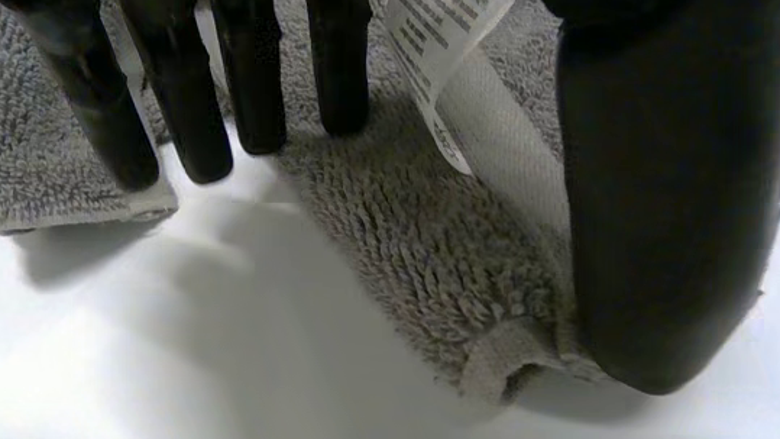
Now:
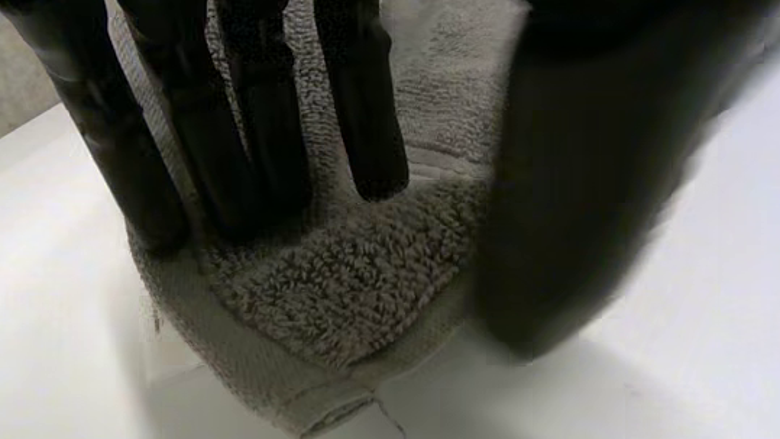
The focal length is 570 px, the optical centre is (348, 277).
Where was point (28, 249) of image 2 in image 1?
out of view
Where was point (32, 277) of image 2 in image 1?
out of view
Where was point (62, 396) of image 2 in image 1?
out of view
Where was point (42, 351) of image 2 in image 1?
out of view
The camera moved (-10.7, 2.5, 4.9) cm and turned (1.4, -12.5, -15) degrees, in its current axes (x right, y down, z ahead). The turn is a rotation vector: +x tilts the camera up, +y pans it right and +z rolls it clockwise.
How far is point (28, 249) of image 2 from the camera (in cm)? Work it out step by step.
In image 1: out of view, so can't triangulate
Depth ≈ 28.8 cm
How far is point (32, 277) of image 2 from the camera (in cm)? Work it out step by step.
In image 1: out of view, so can't triangulate
Depth ≈ 26.3 cm
